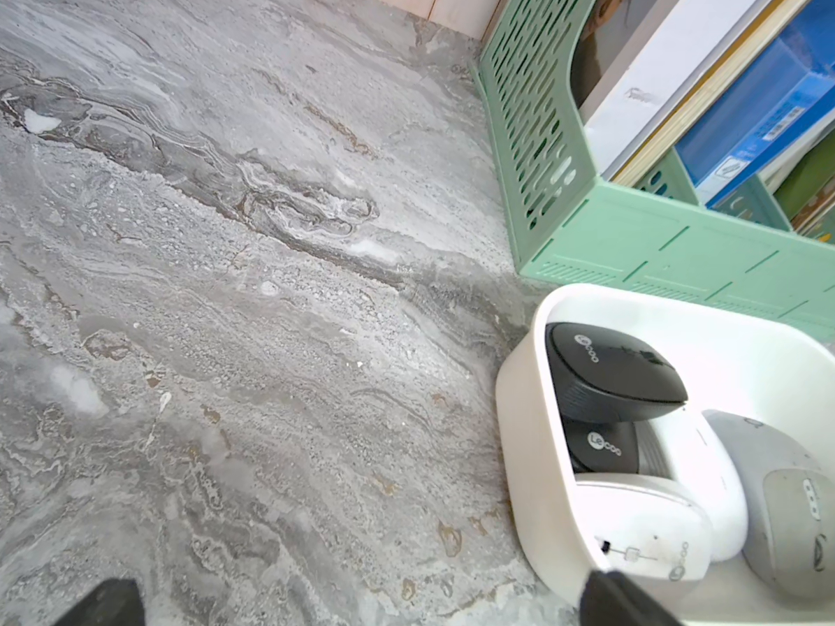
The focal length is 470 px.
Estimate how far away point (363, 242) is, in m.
0.322
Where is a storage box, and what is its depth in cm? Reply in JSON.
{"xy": [752, 365], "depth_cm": 32.0}
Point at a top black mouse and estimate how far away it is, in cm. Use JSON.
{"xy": [618, 383], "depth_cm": 24.9}
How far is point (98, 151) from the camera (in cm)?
29.8
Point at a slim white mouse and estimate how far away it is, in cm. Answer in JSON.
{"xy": [794, 505], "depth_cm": 26.7}
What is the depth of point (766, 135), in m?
0.279
